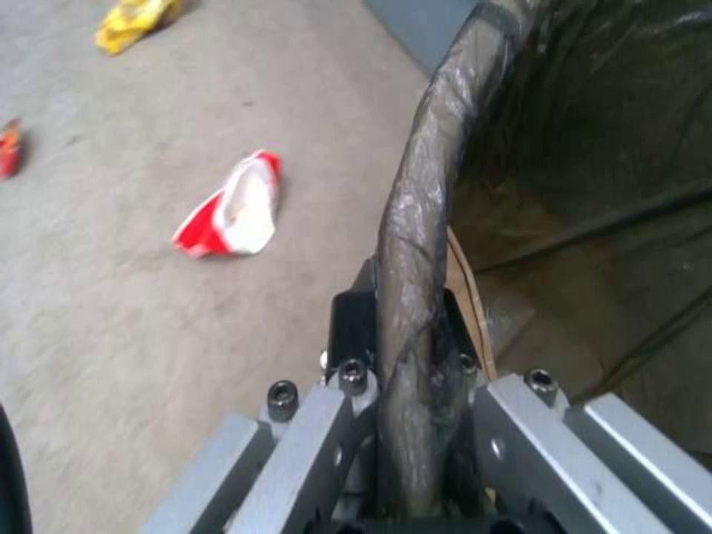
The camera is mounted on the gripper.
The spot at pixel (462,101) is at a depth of 12cm.
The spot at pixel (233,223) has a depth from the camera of 43cm.
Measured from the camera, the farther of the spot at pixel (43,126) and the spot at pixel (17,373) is the spot at pixel (43,126).
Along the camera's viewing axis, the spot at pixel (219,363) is 40cm out.
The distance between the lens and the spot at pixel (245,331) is 42cm.
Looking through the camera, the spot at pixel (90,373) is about 37cm away.
